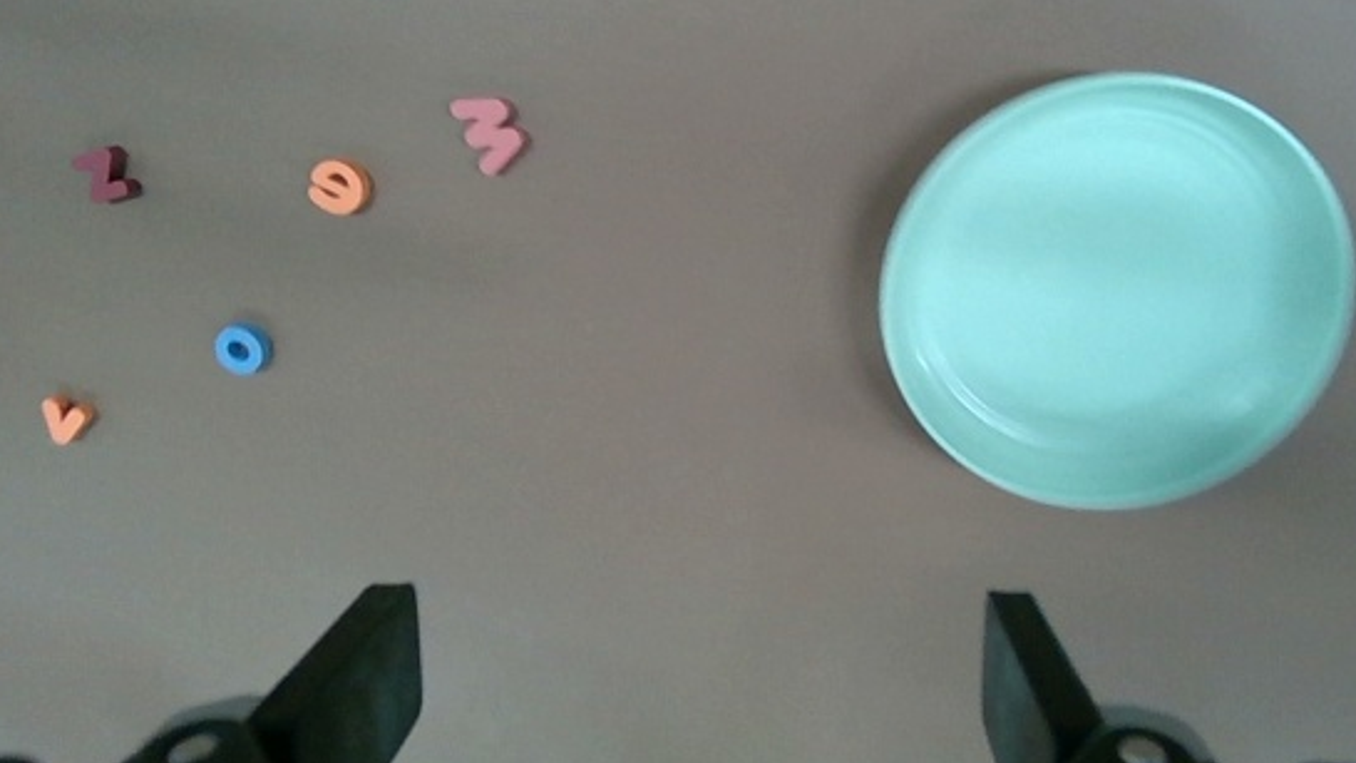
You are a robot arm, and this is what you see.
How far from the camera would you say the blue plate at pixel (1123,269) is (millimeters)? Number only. 429
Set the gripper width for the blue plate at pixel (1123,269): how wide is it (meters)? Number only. 0.199
